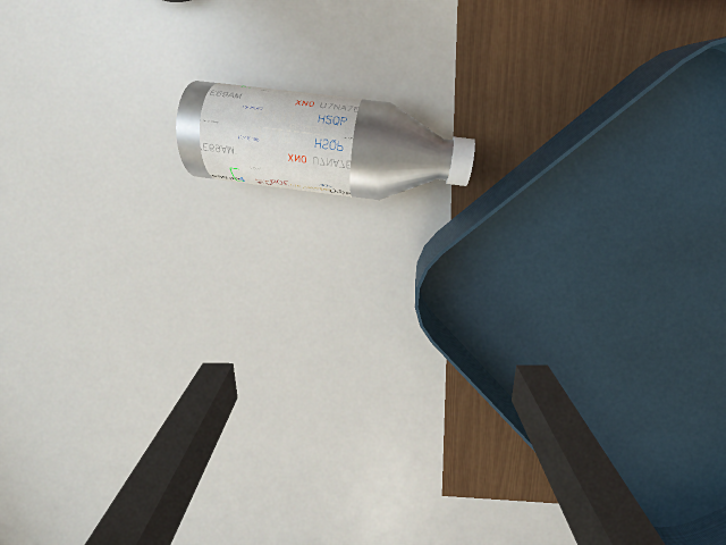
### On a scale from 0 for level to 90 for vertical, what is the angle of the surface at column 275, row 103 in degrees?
Approximately 49°.

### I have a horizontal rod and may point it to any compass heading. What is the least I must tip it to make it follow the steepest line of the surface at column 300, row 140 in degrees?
Approximately 9°.

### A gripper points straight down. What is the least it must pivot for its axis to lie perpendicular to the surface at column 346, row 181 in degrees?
Approximately 34°.

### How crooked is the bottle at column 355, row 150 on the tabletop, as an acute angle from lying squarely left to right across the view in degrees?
Approximately 6°.

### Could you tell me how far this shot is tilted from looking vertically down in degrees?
Approximately 22°.

